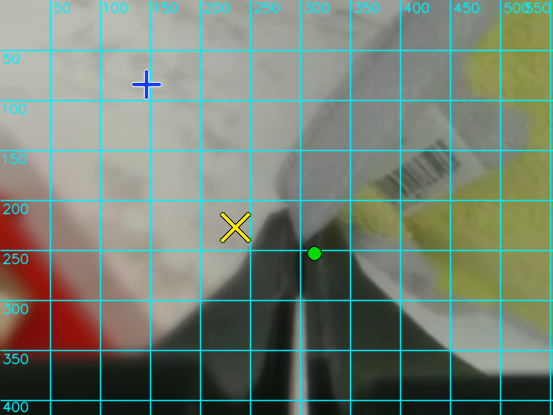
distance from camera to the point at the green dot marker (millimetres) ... 115
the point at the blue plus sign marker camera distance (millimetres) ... 595
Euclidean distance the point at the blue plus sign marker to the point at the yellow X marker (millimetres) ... 144
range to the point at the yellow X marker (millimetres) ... 558
